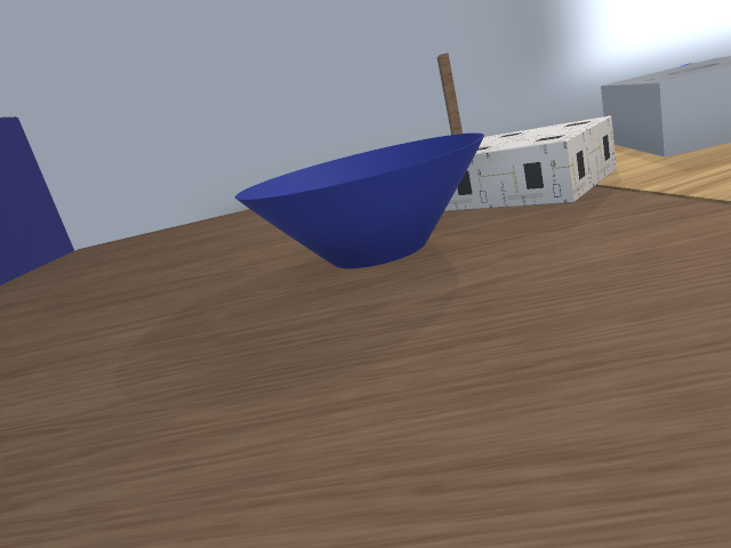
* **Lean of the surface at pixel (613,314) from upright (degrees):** 90 deg
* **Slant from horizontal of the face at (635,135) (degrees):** 90 deg
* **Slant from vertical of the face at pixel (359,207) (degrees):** 38 deg
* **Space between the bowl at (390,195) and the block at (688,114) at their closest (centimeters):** 17.9 centimeters
